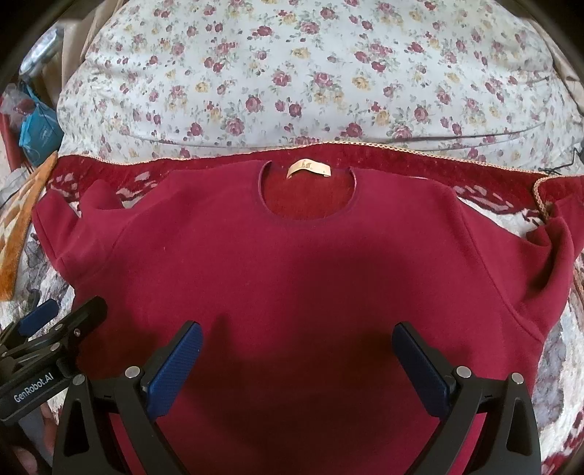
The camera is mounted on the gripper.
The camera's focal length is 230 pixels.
[request] Work out which of the floral duvet located at (310, 73) and the dark red sweatshirt located at (292, 263) is closer to the camera.
A: the dark red sweatshirt
B: the floral duvet
[reply] A
[request] Do you think the point at (399, 122) or the point at (158, 167) is closer to the camera?
A: the point at (399, 122)
B: the point at (158, 167)
[reply] A
[request] The point at (427, 237) and the point at (341, 135): how much farther off is the second one?
A: 30.4 centimeters
B: 2.9 centimeters
C: 13.9 centimeters
D: 6.3 centimeters
[reply] C
